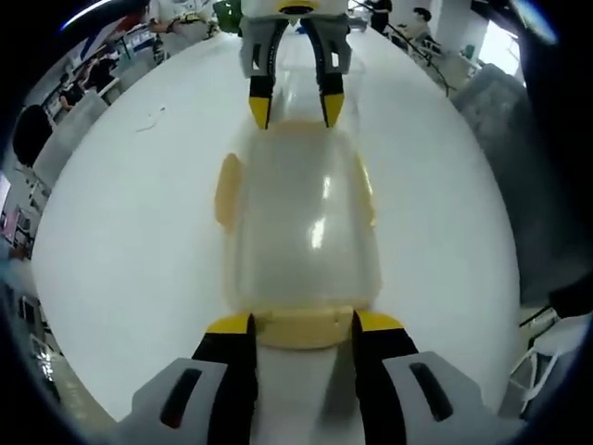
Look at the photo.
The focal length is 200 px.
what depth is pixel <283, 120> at It's about 0.213m away.
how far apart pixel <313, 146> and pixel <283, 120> Somewhere around 0.059m.
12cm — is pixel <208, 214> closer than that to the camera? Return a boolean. False
